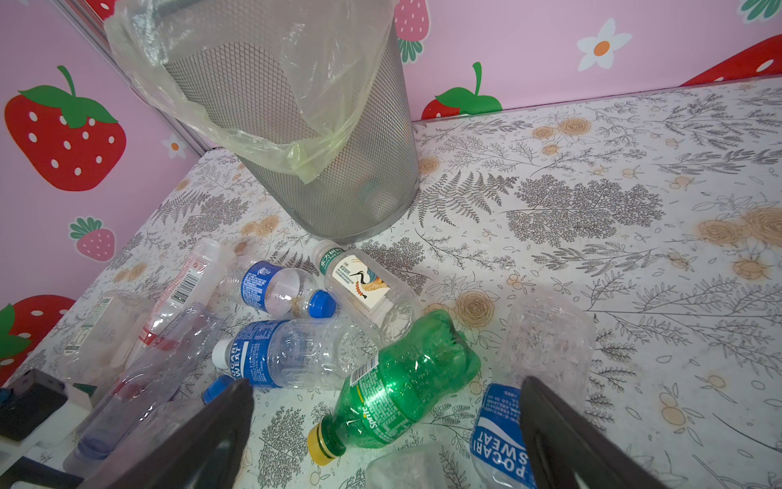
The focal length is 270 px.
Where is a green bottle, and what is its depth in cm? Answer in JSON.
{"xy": [422, 355], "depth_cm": 21.7}
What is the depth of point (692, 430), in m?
0.195
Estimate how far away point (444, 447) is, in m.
0.232
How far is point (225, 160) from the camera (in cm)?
68.4
